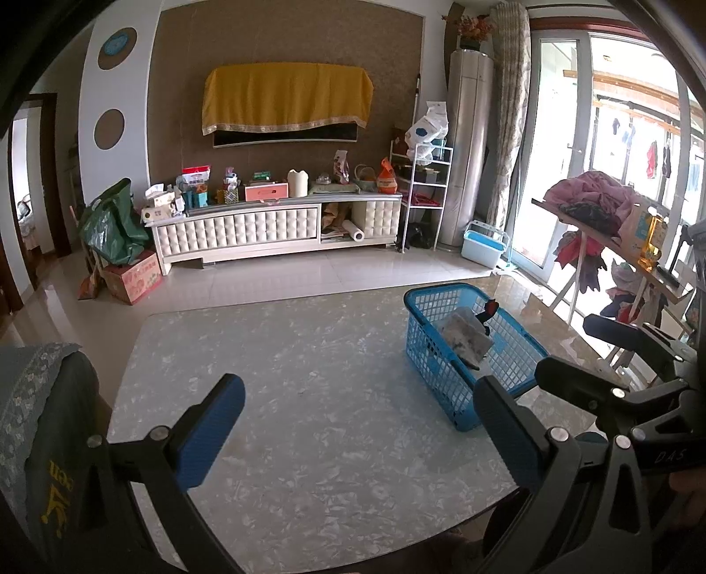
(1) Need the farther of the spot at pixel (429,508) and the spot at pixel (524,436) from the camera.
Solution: the spot at pixel (429,508)
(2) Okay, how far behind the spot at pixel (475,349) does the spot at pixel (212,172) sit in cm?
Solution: 111.9 centimetres
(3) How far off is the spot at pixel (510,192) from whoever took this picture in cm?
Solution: 184.5 centimetres
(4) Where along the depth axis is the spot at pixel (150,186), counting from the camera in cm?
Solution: 142.4 centimetres
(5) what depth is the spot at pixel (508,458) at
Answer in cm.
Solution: 7.0 centimetres
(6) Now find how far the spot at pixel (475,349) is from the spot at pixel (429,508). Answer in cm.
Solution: 27.1 centimetres
